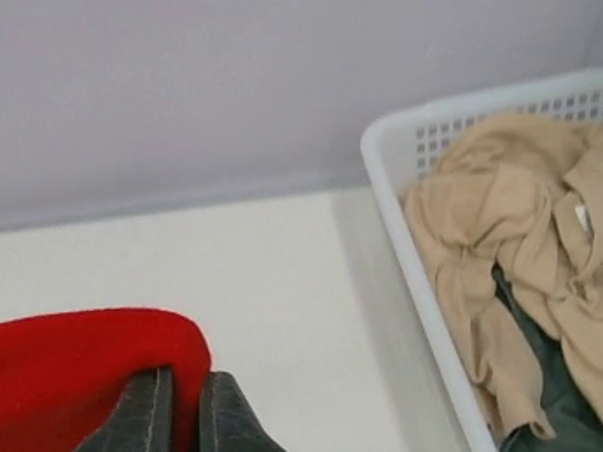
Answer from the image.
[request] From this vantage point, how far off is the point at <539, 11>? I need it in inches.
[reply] 26 in
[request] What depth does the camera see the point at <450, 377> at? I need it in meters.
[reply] 0.48 m
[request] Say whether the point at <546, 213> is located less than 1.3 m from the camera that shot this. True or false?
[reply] true
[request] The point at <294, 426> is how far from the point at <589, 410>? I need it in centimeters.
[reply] 21 cm
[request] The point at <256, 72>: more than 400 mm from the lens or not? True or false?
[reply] true
